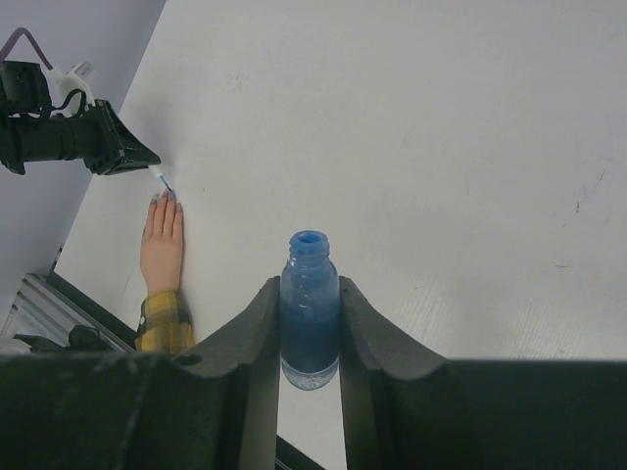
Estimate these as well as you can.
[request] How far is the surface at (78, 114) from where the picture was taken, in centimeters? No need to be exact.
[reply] 55
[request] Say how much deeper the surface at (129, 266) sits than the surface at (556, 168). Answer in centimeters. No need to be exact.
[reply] 25
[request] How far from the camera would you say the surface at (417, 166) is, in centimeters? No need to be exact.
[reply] 50
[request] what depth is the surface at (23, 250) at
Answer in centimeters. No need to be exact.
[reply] 78
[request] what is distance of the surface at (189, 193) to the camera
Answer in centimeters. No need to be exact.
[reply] 66
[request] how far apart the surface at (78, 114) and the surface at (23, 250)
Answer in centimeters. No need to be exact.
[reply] 40
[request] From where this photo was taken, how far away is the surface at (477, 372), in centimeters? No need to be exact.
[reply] 3
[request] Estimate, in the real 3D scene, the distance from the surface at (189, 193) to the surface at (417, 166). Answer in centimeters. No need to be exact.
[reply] 38
